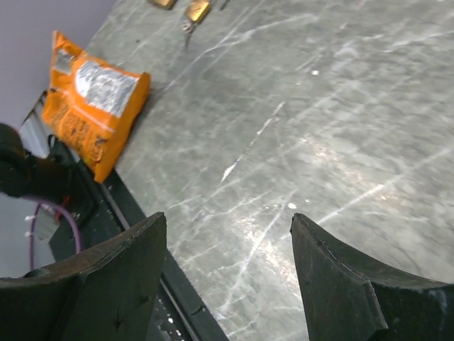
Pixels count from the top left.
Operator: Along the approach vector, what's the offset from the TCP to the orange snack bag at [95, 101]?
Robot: 11.7 in along the approach axis.
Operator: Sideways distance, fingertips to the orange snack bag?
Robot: 8.4 in left, more or less.
